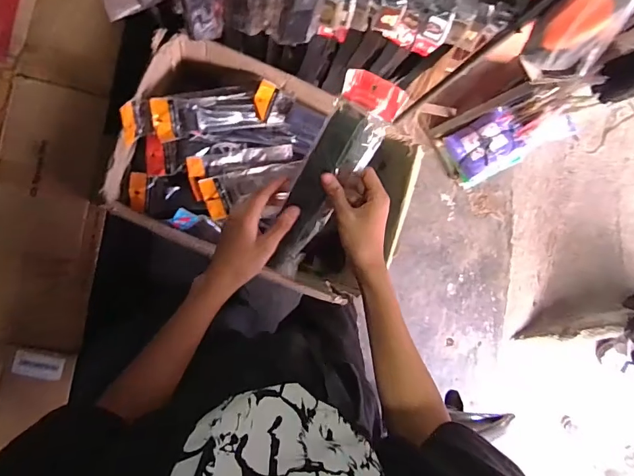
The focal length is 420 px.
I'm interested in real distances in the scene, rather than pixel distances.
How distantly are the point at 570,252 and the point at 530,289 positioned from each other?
0.319 meters

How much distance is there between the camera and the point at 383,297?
0.515m

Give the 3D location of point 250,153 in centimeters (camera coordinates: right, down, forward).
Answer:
(-13.7, -17.4, 87.9)

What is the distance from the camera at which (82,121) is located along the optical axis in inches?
31.54

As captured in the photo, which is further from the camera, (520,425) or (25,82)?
(520,425)

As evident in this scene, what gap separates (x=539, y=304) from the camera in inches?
68.77

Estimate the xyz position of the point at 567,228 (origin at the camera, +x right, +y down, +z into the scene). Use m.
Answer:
(1.097, -0.042, 1.860)

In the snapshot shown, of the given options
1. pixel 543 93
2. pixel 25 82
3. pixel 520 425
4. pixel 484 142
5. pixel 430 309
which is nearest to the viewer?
pixel 25 82

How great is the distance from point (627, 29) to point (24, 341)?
1.264 metres

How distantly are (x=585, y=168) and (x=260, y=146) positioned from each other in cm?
161.4

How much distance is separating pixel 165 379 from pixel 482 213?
145.6cm

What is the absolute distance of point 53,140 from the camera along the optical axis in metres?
0.797

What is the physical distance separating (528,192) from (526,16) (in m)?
1.119

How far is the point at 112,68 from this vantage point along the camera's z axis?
0.811 m

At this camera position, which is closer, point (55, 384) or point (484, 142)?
point (55, 384)

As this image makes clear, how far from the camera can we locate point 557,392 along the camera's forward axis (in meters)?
1.827

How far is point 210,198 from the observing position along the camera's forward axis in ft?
2.690

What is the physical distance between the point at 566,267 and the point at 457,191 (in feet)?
2.111

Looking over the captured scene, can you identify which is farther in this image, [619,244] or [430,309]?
[619,244]

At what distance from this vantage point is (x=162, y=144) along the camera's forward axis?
805 mm

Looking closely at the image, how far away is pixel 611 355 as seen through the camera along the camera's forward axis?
1777mm

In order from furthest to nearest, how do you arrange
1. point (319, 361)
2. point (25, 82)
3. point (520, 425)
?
point (520, 425)
point (25, 82)
point (319, 361)

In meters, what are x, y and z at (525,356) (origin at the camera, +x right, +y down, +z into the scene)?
(0.840, 0.476, 1.708)
